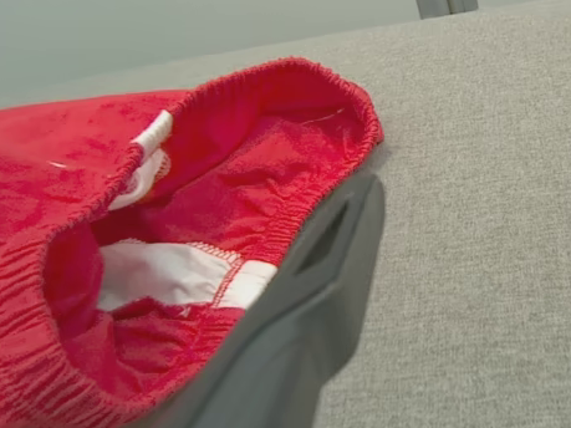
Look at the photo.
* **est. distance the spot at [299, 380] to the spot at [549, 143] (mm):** 225
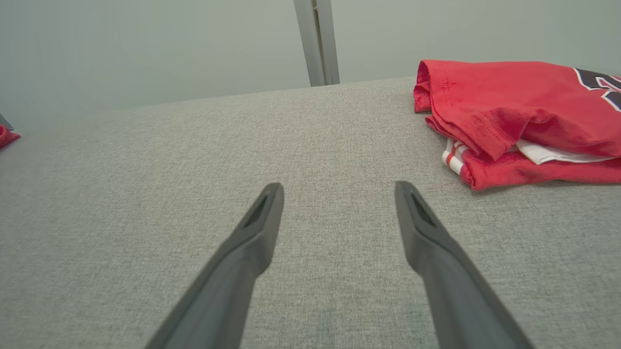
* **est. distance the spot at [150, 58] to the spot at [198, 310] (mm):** 804
